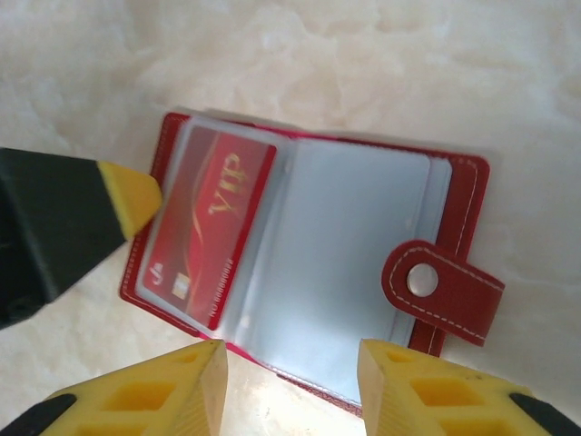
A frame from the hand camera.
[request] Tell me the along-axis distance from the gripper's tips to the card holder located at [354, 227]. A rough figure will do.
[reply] Close to 0.06 meters.
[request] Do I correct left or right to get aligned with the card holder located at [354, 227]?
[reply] Right.
